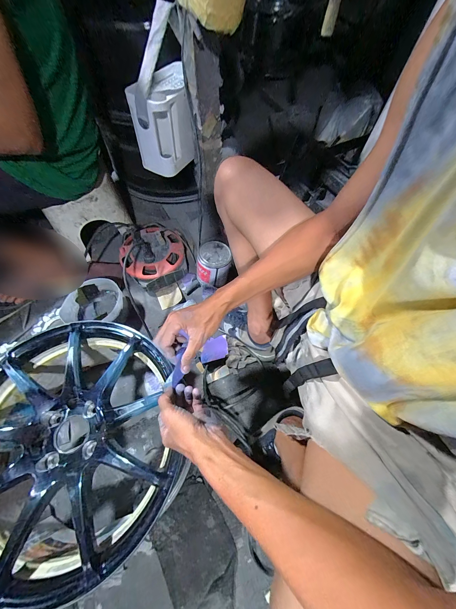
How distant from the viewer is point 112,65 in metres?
0.661

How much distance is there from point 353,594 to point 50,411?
51.5 cm

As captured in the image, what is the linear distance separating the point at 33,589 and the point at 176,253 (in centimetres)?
71.7

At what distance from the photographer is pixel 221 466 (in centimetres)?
27.9

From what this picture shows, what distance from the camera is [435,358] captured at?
0.190 meters

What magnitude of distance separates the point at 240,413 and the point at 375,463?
1.208ft

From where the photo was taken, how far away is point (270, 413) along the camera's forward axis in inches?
24.63

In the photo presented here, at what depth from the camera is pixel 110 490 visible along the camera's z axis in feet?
1.748

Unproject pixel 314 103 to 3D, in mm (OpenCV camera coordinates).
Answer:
(390, -912, 1071)

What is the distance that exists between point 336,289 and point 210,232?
52.2cm

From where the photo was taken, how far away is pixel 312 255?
396 mm

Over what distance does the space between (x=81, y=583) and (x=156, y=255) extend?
68.1 cm

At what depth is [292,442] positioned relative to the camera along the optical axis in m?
0.470

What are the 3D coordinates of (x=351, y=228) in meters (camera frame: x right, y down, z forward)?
(0.173, -0.106, 0.330)

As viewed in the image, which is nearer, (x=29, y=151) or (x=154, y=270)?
(x=29, y=151)

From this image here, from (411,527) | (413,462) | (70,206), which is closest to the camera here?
(411,527)

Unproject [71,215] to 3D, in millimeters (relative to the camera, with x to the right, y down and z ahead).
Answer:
(-442, -250, 668)

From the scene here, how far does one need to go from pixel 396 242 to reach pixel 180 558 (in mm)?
706

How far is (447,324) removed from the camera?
7.38 inches

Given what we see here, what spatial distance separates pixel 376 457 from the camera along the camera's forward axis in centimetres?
29.6

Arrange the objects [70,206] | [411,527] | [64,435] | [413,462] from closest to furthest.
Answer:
1. [411,527]
2. [413,462]
3. [64,435]
4. [70,206]

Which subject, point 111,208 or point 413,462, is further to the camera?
point 111,208

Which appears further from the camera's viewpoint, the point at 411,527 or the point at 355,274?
the point at 355,274
